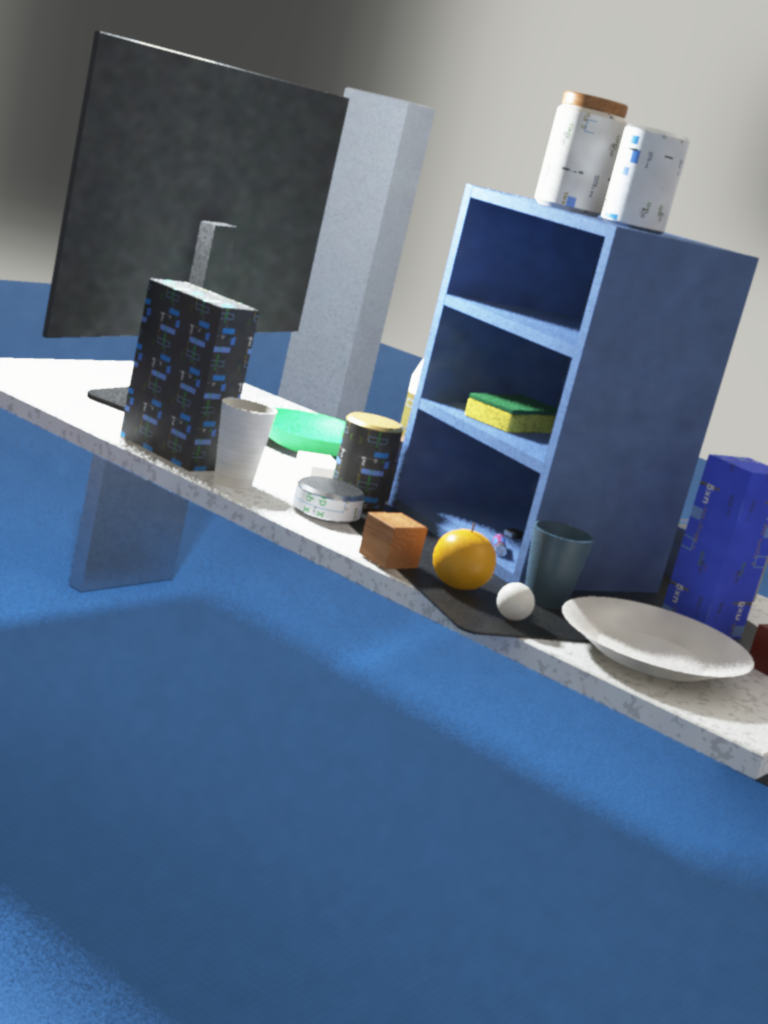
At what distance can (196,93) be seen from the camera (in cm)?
189.5

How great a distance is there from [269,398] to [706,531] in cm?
94.3

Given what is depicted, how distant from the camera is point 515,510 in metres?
1.920

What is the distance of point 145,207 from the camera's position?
6.167 feet

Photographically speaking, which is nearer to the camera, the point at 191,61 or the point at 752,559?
the point at 752,559

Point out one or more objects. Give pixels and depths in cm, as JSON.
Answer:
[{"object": "sponge", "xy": [512, 413], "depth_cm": 170.1}, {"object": "cup", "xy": [242, 441], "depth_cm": 173.0}]

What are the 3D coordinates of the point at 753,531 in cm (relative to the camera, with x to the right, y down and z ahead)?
(41.3, 2.2, 158.1)

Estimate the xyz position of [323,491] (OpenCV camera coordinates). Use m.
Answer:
(-0.072, -0.025, 1.692)

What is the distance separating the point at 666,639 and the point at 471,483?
42.8 cm

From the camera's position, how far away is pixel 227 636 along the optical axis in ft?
9.748

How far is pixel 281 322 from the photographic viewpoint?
2275 millimetres

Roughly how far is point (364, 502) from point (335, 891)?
25.95 inches

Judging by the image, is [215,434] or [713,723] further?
[215,434]

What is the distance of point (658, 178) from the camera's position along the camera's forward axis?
1.567 meters

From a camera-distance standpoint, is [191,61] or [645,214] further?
[191,61]

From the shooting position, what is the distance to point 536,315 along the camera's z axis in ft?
5.813

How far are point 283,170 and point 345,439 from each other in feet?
1.856

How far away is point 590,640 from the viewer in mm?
1449
